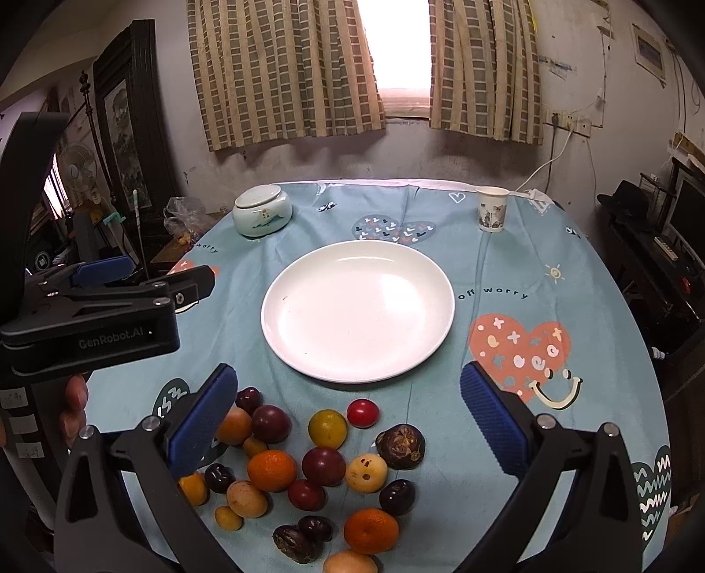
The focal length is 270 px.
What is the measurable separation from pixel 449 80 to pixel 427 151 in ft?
1.14

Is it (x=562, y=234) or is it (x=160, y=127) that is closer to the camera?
(x=562, y=234)

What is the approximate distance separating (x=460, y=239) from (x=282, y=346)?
36.9 centimetres

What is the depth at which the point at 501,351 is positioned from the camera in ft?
0.95

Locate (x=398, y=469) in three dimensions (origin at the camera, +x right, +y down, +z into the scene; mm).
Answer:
(47, 170, 209)

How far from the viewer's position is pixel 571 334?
0.28 meters

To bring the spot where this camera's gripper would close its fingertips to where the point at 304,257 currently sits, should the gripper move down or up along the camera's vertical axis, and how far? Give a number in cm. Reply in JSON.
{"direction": "up", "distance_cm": 8.5}

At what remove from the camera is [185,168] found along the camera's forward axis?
1.31 meters

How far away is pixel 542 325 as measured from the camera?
303 mm

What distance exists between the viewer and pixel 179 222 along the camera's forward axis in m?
1.13

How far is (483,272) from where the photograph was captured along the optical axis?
1.319 ft

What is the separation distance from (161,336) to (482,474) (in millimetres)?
279

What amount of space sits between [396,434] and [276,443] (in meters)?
0.12

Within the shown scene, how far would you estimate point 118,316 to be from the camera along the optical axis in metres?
0.07

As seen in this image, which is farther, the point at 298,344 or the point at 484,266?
the point at 484,266

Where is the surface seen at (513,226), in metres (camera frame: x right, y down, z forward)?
(0.348, -0.131, 0.489)

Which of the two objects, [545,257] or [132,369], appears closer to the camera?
[132,369]

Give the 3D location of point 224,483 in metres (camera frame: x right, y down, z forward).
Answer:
(-0.121, 0.189, 0.191)

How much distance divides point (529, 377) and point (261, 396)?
1.046 ft

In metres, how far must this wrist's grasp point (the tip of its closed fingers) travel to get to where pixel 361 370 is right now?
0.18

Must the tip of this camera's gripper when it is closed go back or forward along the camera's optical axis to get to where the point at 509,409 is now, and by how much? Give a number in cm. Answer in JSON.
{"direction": "back", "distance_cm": 5.7}

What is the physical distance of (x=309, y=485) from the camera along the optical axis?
0.19 metres

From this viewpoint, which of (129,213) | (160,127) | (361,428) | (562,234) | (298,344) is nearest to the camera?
(361,428)

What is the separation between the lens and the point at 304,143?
1.12 meters

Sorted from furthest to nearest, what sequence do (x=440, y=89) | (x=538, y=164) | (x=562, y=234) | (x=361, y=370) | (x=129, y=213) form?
(x=129, y=213) → (x=538, y=164) → (x=440, y=89) → (x=562, y=234) → (x=361, y=370)

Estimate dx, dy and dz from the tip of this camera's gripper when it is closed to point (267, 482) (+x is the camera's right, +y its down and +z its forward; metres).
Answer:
(-0.073, 0.135, 0.056)

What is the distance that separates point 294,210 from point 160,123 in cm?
127.5
